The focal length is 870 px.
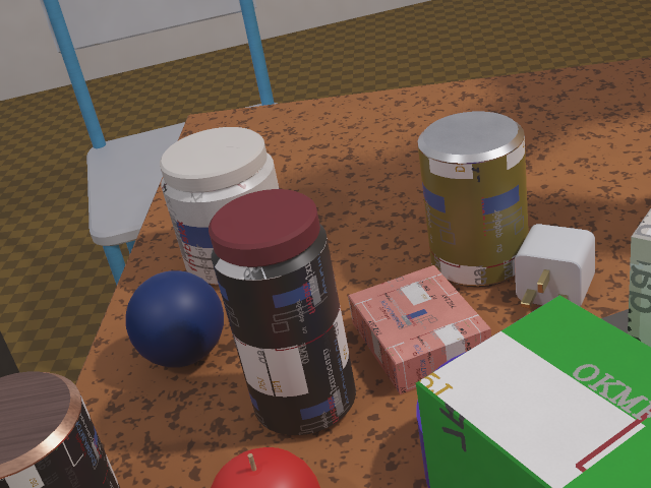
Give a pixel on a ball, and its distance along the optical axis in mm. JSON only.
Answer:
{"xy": [174, 318], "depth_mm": 574}

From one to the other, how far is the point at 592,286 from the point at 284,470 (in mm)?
284

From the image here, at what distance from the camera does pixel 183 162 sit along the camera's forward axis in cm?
65.7

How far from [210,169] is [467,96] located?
374mm

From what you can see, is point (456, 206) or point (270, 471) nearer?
point (270, 471)

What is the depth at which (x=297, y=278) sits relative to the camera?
18.63 inches

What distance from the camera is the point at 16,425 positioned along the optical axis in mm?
423

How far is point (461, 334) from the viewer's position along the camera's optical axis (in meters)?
0.553

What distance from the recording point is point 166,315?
574 mm

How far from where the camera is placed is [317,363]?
0.507 m

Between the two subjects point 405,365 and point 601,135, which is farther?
point 601,135

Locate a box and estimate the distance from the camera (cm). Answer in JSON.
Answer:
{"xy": [415, 324], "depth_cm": 56.9}

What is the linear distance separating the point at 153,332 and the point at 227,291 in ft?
0.365

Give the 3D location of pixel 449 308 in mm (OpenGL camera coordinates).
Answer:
(82, -43, -577)

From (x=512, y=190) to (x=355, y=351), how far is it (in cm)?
15.4

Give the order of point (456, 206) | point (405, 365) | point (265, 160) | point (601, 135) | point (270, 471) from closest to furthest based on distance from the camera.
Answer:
point (270, 471)
point (405, 365)
point (456, 206)
point (265, 160)
point (601, 135)

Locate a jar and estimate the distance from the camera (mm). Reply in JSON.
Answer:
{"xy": [283, 309], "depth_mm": 480}

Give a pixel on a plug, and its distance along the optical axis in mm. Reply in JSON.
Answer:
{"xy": [554, 264], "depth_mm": 582}

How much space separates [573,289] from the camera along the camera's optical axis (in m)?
0.586

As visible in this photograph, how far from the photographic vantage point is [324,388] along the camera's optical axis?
518 millimetres

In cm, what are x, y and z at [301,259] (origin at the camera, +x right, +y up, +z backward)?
(-1.3, -0.9, -47.3)
